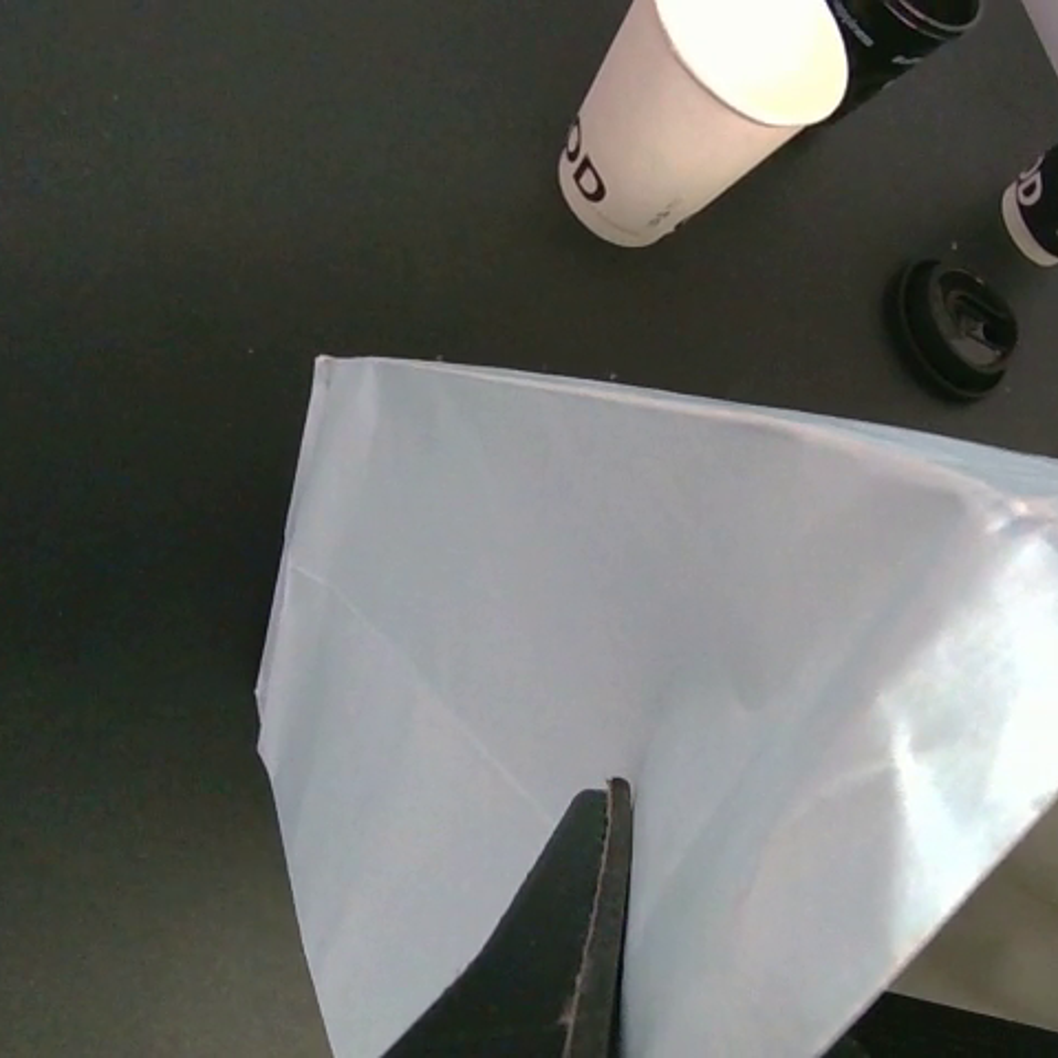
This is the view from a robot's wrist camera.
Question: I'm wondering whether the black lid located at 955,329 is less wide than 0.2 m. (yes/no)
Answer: yes

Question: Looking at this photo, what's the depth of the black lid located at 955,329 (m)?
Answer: 0.478 m

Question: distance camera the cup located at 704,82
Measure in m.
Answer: 0.300 m

